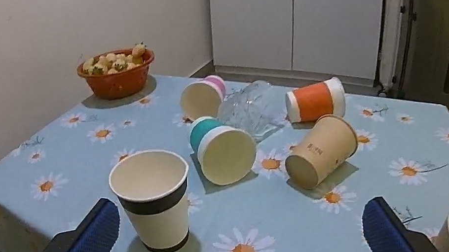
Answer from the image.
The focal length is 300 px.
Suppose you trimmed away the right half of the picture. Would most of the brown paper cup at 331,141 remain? no
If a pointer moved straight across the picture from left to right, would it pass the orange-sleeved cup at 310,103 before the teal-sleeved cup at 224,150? no
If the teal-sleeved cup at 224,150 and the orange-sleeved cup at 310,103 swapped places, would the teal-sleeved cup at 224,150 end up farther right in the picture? yes
